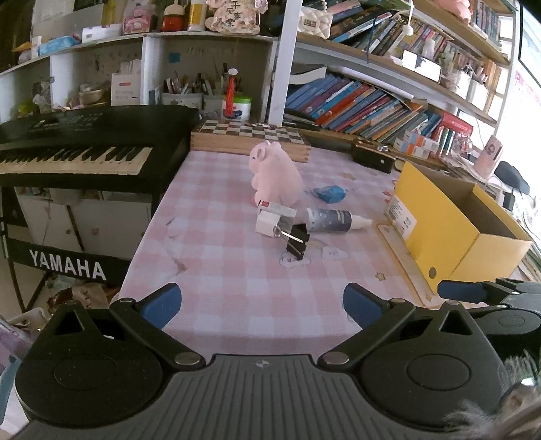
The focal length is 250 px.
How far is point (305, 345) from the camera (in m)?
0.23
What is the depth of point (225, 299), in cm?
26.1
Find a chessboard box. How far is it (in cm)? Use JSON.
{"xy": [228, 136], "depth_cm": 55.9}
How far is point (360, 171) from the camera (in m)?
0.63
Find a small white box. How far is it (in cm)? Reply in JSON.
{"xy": [124, 86], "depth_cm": 65.8}
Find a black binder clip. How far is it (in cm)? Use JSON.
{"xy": [297, 239], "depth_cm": 31.5}
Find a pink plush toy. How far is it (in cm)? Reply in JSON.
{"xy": [277, 182], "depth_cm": 38.1}
